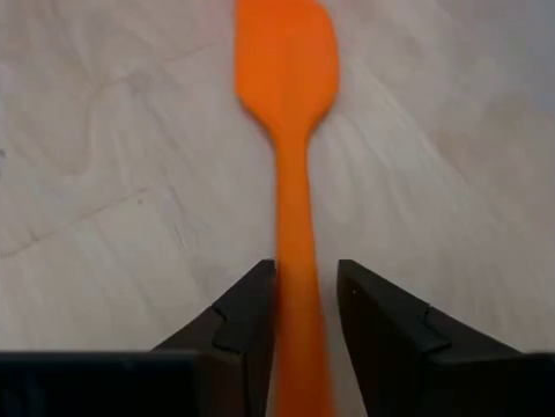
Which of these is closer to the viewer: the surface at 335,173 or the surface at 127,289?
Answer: The nearer one is the surface at 127,289.
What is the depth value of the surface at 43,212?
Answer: Approximately 118 mm.
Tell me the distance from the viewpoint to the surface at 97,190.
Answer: Its depth is about 123 mm.
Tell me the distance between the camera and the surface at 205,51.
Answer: I'd estimate 148 mm.
